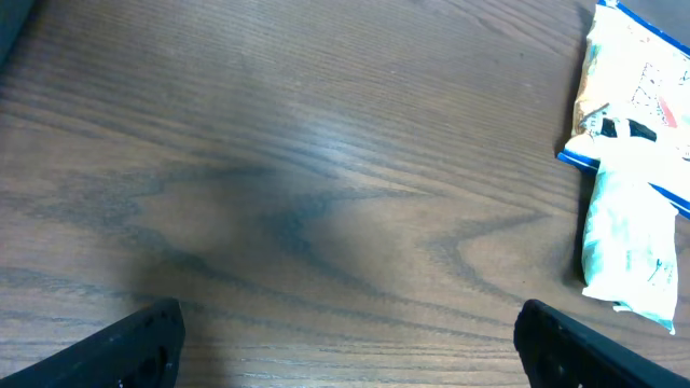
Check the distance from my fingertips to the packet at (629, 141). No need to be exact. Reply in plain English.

The packet at (629, 141) lies roughly 32 cm from the fingertips.

